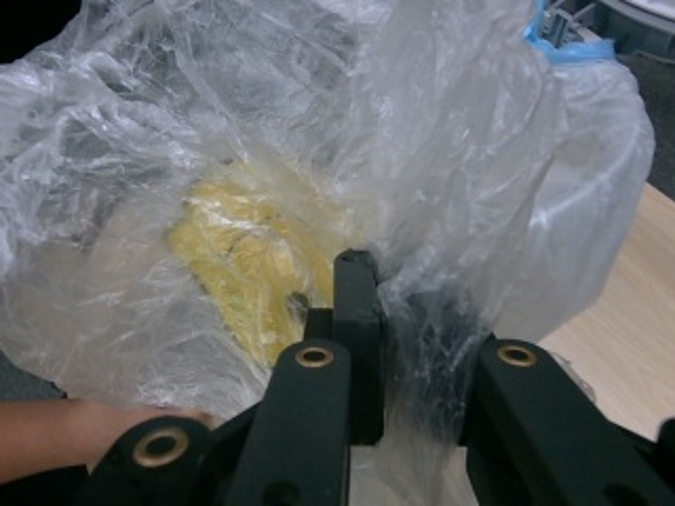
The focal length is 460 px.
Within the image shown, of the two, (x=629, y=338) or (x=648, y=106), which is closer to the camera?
(x=629, y=338)

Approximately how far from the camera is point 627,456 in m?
0.052

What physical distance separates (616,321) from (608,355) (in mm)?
35

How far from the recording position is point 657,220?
0.454m

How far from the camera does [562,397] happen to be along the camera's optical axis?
0.064 m

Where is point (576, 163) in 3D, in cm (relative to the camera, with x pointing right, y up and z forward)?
(10.7, 4.0, 20.1)

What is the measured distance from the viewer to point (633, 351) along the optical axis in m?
0.388

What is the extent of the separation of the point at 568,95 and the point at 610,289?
0.872ft

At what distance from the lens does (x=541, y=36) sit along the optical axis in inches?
9.73

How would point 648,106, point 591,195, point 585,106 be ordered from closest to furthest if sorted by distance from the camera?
point 591,195 → point 585,106 → point 648,106

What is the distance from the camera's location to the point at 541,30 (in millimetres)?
246

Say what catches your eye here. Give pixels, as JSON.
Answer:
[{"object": "yellow scraps", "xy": [241, 254]}, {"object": "film", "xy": [220, 211]}]

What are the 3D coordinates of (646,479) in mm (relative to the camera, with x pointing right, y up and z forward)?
(34, -25, 49)

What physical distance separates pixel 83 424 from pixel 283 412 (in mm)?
355

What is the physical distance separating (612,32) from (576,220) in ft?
0.387

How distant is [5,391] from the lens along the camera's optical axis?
3.588 ft

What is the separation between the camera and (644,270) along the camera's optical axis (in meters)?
0.426

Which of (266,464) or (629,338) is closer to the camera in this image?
(266,464)
